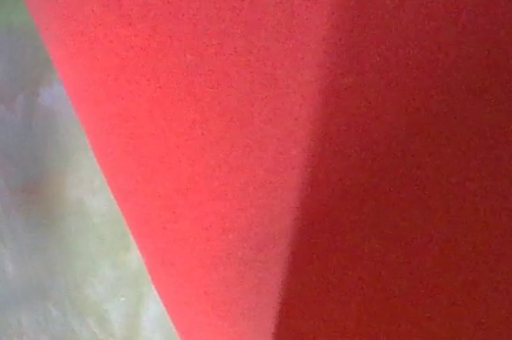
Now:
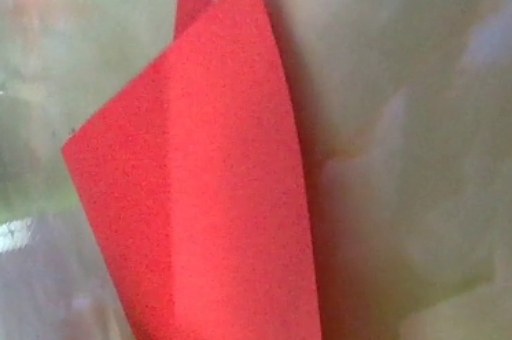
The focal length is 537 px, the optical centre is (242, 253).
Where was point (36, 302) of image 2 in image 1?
out of view
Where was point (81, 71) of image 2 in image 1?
out of view
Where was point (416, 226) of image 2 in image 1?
out of view
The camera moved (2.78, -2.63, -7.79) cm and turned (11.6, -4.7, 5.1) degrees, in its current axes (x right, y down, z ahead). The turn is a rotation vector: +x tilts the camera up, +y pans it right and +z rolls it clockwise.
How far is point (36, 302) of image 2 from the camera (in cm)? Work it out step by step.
In image 1: out of view, so can't triangulate
Depth ≈ 25.2 cm
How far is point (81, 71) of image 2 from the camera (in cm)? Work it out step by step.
In image 1: out of view, so can't triangulate
Depth ≈ 15.1 cm
